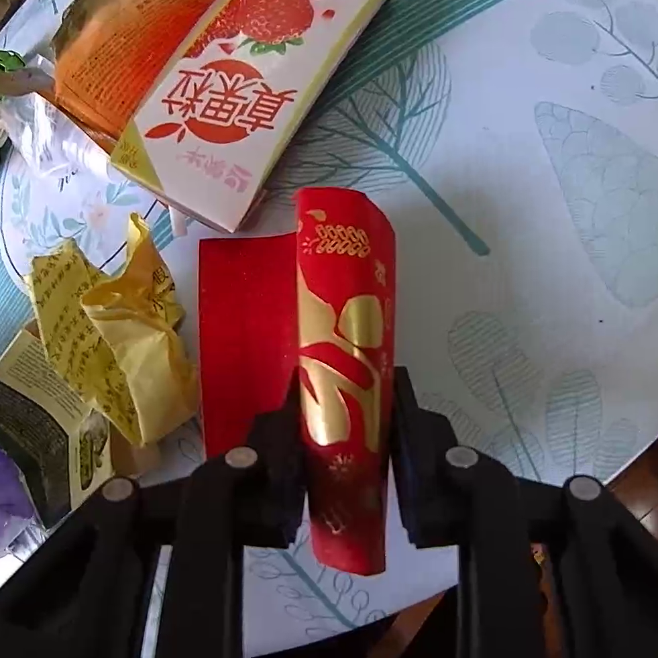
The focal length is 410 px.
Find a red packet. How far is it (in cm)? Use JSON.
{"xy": [345, 241], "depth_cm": 9.6}
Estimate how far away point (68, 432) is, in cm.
14.9
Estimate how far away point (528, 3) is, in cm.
14.8
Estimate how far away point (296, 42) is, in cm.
12.2
